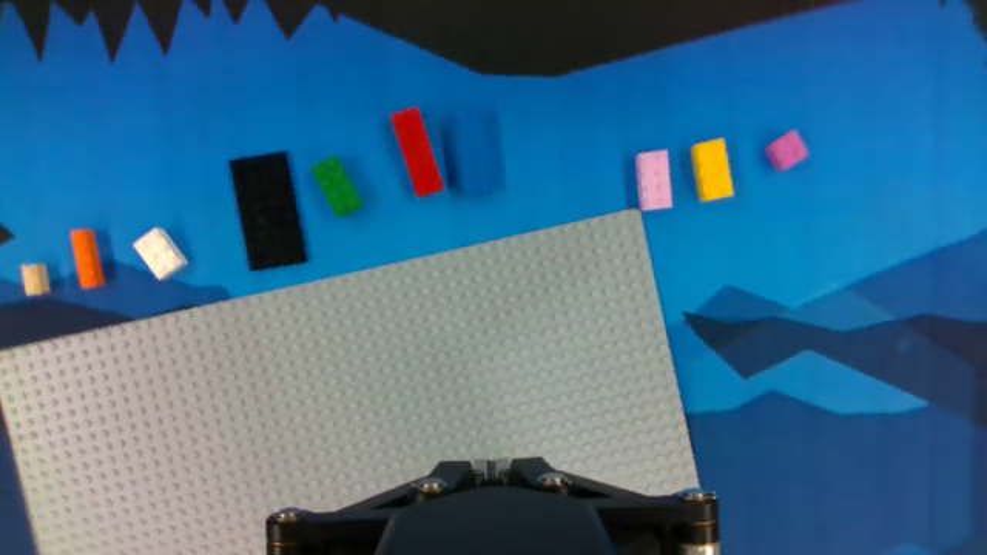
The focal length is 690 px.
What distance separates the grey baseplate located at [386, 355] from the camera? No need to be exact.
about 404 millimetres

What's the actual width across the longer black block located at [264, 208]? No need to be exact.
about 34 millimetres

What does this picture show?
Toy building bricks in various colours lie on a blue patterned surface beside a large grey baseplate, with part of a black gripper at the bottom edge.

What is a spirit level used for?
A spirit level is used to check whether a surface is perfectly horizontal or vertical.

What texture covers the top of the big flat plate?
Rows of small round studs

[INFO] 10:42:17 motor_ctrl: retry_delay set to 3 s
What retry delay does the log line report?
The log line reports a retry delay of 3 s.

